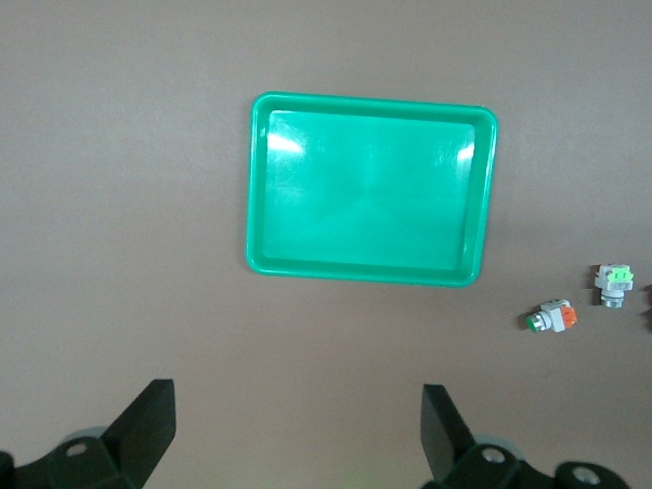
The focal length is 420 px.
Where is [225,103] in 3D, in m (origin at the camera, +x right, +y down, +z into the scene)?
(-0.140, -0.198, 0.589)

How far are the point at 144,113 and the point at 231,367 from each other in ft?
1.306

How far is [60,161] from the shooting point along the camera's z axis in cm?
60.0

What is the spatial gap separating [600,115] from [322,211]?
41.9cm

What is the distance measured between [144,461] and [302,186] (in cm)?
50.5

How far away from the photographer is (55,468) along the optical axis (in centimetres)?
9.9

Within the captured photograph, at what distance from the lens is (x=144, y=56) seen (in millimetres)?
577

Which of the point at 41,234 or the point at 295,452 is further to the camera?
the point at 295,452

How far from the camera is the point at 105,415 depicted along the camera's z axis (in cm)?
66.7

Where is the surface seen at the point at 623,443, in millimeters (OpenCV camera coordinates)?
(490, 328, 683)

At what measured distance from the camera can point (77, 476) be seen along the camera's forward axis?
9.6 centimetres

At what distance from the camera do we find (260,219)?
0.610 metres

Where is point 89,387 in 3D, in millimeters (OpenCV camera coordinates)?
(-376, 228, 659)

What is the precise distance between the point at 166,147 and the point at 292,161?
0.182 meters

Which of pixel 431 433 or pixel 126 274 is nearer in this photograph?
pixel 431 433

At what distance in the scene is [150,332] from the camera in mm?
644

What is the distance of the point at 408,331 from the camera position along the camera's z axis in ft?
2.122

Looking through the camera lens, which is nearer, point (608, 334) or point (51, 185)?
point (51, 185)

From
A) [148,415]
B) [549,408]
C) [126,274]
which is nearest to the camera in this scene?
[148,415]

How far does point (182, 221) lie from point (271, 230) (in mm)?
131

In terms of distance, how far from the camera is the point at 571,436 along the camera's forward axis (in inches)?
26.79

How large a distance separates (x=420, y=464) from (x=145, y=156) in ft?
2.130

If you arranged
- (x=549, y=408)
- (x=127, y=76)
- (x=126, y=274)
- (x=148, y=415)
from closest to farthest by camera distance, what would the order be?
(x=148, y=415)
(x=127, y=76)
(x=126, y=274)
(x=549, y=408)
